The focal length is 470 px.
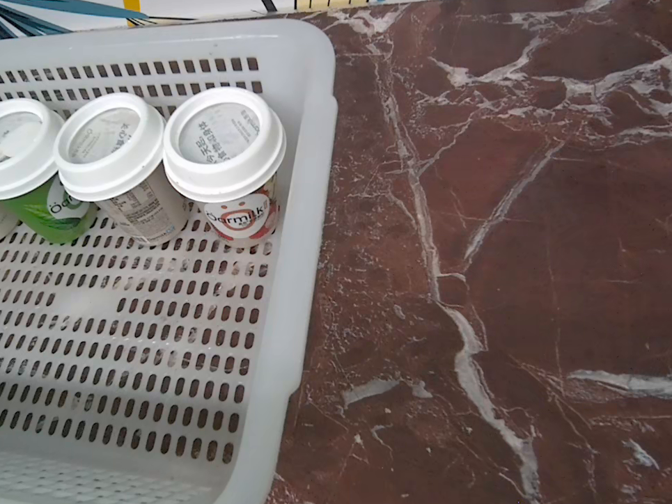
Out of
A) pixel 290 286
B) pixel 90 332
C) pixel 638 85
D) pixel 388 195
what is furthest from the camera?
pixel 638 85

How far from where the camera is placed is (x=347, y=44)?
17.01 inches

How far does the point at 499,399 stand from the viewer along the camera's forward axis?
265 millimetres

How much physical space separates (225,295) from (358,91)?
199 mm

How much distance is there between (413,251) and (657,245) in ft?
0.461

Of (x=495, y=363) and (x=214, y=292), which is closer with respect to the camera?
(x=495, y=363)

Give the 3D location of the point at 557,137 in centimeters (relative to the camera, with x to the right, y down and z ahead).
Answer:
(15.2, -7.3, 35.4)

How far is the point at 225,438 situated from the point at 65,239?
0.193 m

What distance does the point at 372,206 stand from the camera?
33.9cm

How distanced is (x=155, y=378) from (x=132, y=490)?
7.9cm

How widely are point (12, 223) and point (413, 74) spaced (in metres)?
0.342

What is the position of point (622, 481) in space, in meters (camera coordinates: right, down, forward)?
(0.137, 0.105, 0.241)

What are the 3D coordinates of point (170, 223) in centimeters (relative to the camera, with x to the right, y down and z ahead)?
(-11.7, -1.8, 31.9)

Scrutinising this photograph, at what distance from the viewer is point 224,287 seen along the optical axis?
30.8cm

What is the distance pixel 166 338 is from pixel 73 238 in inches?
4.59

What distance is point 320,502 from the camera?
0.243 m

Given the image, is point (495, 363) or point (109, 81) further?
point (109, 81)

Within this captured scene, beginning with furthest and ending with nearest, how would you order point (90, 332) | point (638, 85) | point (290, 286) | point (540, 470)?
1. point (638, 85)
2. point (90, 332)
3. point (540, 470)
4. point (290, 286)

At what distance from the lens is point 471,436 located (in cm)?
25.6

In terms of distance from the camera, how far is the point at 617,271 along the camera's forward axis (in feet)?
0.979

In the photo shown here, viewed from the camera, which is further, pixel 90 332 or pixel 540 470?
pixel 90 332

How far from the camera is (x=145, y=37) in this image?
0.291 meters

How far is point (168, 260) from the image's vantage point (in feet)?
1.061
